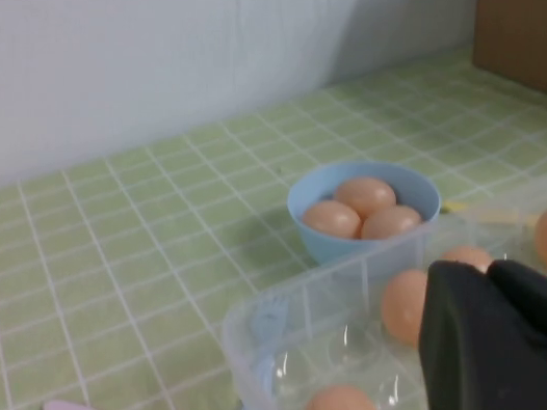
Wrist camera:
Edge to edge, how wide is the egg at [368, 195] (cm)? Digits only.
Answer:
4.2
Looking at this photo, what's the depth of the box at [523, 8] (cm)? Digits only.
Answer:
75.1
